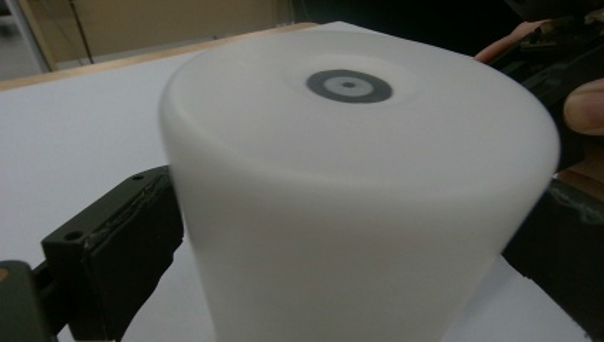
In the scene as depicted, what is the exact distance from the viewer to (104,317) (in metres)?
0.062

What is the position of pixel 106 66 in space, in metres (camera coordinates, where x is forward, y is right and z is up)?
(0.435, -0.278, 0.149)

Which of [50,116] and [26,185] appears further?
[50,116]

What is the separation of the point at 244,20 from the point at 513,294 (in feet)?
5.561

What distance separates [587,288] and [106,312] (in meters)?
0.101

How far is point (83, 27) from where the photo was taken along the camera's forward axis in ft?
3.896

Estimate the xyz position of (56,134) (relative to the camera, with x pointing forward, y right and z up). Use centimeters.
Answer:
(26.6, -21.4, 3.2)

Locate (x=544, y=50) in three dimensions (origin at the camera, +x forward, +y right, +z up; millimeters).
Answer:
(143, 113, 56)

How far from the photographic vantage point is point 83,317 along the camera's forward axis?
2.44 inches

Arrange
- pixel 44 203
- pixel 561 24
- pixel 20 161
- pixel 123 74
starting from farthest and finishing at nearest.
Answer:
pixel 123 74 > pixel 20 161 > pixel 44 203 > pixel 561 24

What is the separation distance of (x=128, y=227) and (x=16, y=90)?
0.389m

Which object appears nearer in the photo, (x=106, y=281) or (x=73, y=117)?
(x=106, y=281)

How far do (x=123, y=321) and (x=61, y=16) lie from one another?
1.500 meters

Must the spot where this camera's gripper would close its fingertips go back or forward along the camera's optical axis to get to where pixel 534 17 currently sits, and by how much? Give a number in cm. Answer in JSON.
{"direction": "forward", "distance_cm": 3.4}

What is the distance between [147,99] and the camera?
323mm

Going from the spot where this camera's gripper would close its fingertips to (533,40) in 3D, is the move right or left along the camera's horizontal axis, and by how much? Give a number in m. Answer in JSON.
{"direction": "right", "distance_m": 0.103}

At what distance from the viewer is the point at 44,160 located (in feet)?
0.782

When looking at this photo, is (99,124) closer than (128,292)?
No

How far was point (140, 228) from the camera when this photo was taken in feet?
0.229

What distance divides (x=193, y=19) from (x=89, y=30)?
42.6 centimetres

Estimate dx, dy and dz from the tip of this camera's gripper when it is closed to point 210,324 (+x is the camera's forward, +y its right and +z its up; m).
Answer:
(0.033, -0.053, -0.065)

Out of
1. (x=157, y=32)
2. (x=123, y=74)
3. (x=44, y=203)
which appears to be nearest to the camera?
(x=44, y=203)

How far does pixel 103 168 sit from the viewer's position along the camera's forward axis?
0.763 feet

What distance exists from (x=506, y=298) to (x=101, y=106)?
36.6 cm

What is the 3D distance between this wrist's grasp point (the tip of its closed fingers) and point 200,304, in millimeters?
93

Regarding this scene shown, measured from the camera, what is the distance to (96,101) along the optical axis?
31.4 cm

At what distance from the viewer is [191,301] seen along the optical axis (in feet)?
0.507
